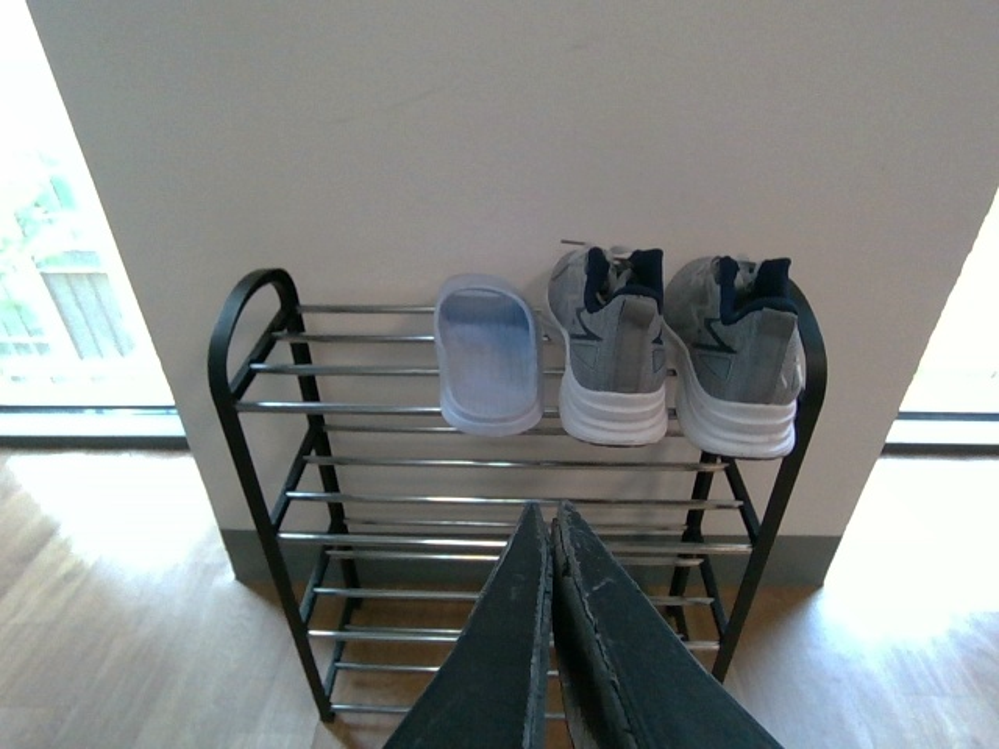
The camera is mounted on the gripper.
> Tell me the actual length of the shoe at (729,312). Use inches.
6.0 in.
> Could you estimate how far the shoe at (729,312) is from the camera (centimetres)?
44.2 cm.
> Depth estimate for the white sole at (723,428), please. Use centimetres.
43.2 cm.
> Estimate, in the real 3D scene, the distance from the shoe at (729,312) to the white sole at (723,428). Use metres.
0.083 m.
